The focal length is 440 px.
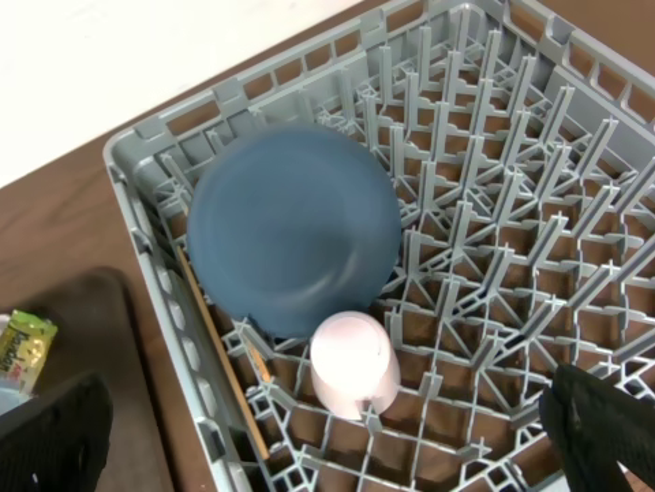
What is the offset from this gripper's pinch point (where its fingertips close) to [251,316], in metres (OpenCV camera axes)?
(-0.061, 0.024, 0.273)

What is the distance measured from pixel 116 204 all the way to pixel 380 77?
1.201 feet

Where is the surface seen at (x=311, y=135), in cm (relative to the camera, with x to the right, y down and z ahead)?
(-1.3, -9.3, 37.3)

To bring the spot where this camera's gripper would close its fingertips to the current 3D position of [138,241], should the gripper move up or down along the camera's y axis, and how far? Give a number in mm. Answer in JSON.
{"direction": "up", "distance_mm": 39}

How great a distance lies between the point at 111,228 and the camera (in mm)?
531

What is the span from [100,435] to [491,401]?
35.6 centimetres

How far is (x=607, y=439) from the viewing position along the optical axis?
3.03 inches

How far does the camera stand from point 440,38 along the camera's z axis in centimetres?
57.3

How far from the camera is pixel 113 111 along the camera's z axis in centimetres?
59.9

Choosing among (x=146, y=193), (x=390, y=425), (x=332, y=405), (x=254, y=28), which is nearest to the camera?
(x=332, y=405)

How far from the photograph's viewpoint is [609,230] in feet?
1.40

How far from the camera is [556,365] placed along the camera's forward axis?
14.87 inches

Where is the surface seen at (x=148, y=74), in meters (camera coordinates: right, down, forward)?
(-0.242, -0.231, 0.589)

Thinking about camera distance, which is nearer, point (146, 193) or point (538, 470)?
point (538, 470)

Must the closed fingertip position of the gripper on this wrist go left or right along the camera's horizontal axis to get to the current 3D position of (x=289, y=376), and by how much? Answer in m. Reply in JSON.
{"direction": "left", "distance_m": 0.033}

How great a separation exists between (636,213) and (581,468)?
426 millimetres

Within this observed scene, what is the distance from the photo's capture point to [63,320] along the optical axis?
0.48m

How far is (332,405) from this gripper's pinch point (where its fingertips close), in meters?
0.26

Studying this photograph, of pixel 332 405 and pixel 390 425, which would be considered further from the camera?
pixel 390 425

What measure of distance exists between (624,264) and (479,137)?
179 millimetres

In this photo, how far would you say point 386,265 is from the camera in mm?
368

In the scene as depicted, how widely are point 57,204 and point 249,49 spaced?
13.37 inches

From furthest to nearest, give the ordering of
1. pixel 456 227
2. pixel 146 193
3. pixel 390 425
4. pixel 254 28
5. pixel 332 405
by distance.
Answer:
pixel 254 28, pixel 146 193, pixel 456 227, pixel 390 425, pixel 332 405

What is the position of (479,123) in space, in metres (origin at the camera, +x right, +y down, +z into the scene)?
(0.168, -0.135, 0.490)

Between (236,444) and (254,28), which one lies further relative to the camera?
(254,28)

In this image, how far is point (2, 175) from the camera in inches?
22.84

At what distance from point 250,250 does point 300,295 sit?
56 mm
